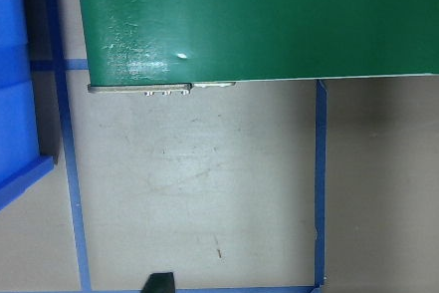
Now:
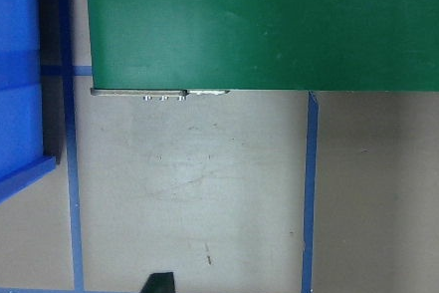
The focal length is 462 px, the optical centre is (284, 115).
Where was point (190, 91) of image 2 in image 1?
[194, 84]
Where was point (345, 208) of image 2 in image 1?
[357, 195]
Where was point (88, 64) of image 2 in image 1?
[81, 57]
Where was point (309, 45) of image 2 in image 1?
[318, 30]
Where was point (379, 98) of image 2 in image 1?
[390, 80]
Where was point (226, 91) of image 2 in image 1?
[232, 83]
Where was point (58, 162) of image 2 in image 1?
[55, 162]
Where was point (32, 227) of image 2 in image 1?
[33, 230]
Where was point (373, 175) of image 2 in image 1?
[385, 160]
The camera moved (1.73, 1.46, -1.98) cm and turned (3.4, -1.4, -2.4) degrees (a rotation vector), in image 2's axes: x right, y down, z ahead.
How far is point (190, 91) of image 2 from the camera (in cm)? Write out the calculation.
Match in image 1: (194, 84)
Lens distortion: small
Without the rotation = (194, 84) rotated by (-3.4, 1.4, 2.4) degrees = (207, 108)
Parallax in x = 207 − 190 = 17 px
Pixels from centre = 207 − 284 = -77 px
Depth = (focal length × move right − pixels from centre × move ahead) / parallax = (462 × 1.73 − (-77) × (-1.98)) / 17 = (799.26 − 152.46) / 17 = 646.8 / 17 = 38.0 cm
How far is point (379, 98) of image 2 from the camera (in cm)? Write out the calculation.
Match in image 1: (390, 80)
Lens distortion: small
Without the rotation = (390, 80) rotated by (-3.4, 1.4, 2.4) degrees = (402, 112)
Parallax in x = 402 − 379 = 23 px
Pixels from centre = 402 − 284 = 118 px
Depth = (focal length × move right − pixels from centre × move ahead) / parallax = (462 × 1.73 − 118 × (-1.98)) / 23 = (799.26 − (-233.64)) / 23 = 1032.9 / 23 = 44.9 cm
